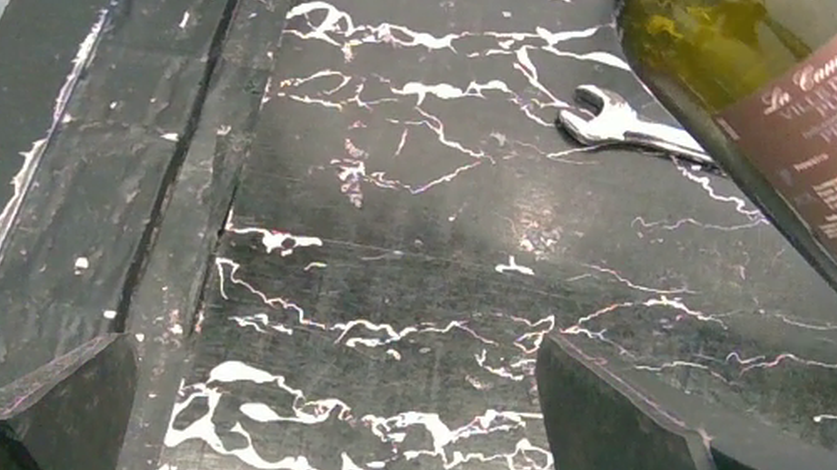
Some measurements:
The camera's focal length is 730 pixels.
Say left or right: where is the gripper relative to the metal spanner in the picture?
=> left
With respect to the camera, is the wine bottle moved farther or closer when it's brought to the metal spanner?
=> farther
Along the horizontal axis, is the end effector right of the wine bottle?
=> no
